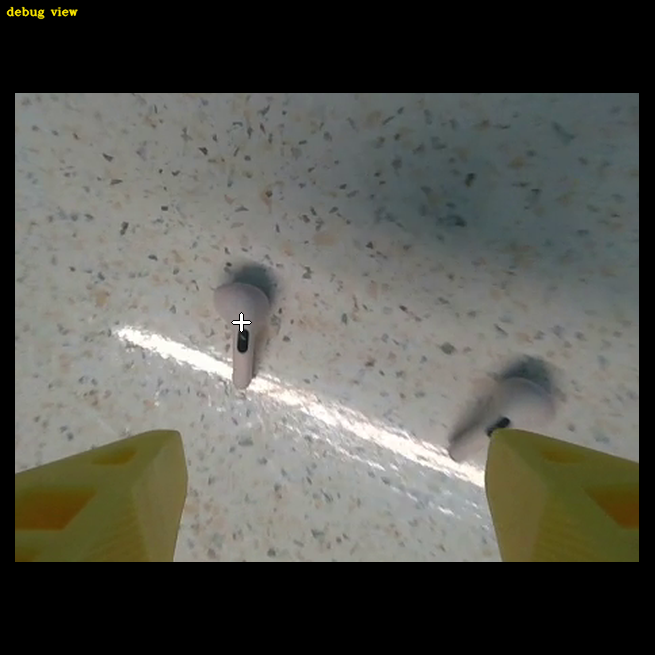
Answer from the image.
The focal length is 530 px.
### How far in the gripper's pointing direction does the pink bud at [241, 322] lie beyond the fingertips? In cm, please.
~5.7 centimetres.

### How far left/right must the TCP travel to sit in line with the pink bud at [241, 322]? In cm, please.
2.5 centimetres left.

